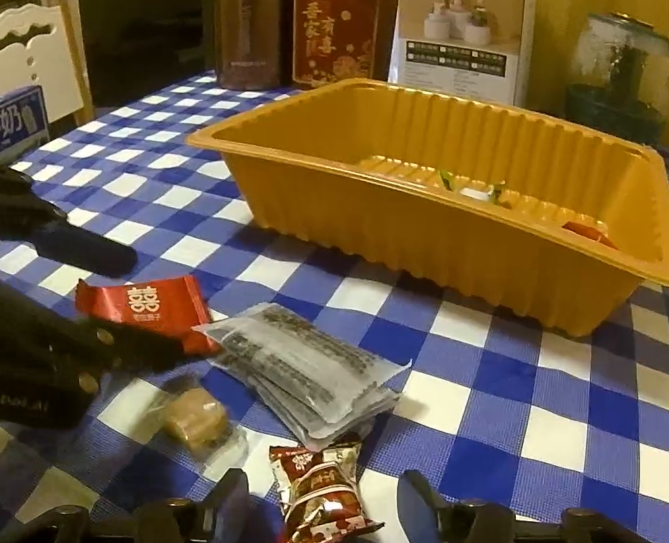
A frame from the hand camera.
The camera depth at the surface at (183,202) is 344 mm.
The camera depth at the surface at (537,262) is 216 mm.
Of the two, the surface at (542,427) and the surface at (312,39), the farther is the surface at (312,39).
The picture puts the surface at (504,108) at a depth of 365 mm.
